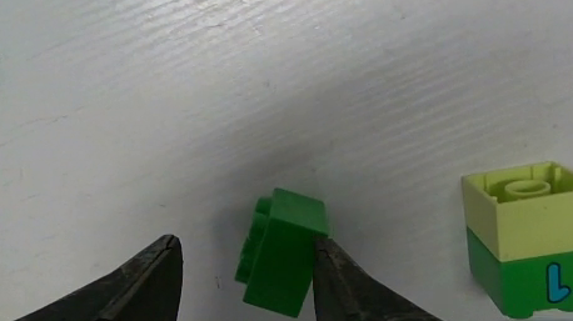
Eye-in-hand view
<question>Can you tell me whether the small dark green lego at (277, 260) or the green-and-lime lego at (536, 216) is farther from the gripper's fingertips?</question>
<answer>green-and-lime lego</answer>
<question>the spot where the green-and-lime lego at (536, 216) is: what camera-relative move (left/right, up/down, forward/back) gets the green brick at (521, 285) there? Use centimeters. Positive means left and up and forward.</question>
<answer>(-0.1, 2.2, -0.7)</answer>
